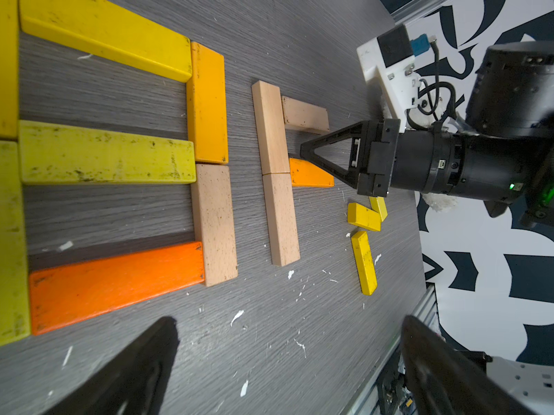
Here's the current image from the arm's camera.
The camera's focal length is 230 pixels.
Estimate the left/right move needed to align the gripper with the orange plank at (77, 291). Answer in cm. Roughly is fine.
left by 11
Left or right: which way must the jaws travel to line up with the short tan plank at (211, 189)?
left
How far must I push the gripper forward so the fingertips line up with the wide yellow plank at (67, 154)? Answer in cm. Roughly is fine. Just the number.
6
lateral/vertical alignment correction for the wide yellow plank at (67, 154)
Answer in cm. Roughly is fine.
left by 12; up by 5
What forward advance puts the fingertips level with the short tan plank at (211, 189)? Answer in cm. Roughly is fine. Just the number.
11
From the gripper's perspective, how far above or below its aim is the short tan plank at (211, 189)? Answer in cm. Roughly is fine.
up by 1
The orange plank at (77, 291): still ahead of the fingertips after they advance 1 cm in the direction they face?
Yes
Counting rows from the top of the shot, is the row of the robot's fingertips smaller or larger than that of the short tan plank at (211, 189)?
Larger
